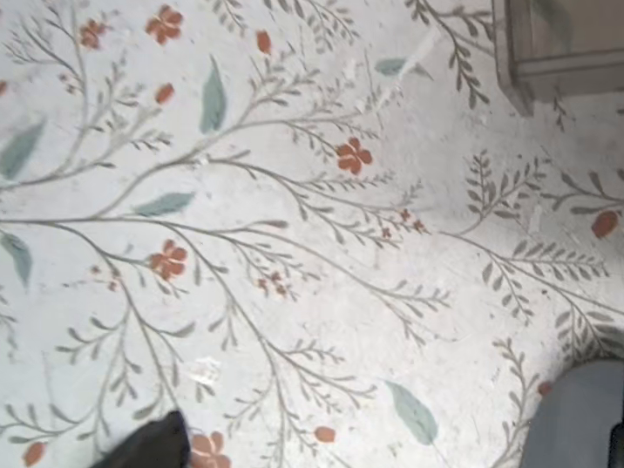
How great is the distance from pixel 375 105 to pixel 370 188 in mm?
32

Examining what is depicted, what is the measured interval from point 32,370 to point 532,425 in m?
0.210

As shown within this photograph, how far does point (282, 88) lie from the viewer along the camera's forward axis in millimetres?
253

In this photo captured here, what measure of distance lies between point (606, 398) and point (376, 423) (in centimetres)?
8.8

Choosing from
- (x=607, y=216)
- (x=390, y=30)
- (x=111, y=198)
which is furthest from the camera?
(x=111, y=198)

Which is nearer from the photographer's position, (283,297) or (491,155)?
(491,155)

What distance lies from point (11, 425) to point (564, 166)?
250 mm

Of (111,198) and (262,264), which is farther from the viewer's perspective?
(111,198)

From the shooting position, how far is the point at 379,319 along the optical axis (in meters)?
0.238

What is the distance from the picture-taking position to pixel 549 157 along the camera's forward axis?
0.210m

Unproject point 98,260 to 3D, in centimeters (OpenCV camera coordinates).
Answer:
(-8.5, 0.7, 28.5)

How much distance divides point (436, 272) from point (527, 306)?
0.121ft

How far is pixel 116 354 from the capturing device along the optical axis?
0.282 meters

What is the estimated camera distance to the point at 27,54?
30.1 centimetres

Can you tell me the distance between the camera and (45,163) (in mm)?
296

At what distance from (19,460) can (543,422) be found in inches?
8.56

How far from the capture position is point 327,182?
0.245 m

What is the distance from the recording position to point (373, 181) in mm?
238

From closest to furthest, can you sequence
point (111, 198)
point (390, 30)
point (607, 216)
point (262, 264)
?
point (607, 216) < point (390, 30) < point (262, 264) < point (111, 198)

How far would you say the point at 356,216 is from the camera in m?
0.241

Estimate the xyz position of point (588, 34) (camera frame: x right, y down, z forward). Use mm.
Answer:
(106, -71, 202)

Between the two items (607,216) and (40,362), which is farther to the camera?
(40,362)

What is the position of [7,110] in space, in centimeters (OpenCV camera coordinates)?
(-13.3, -5.6, 30.4)
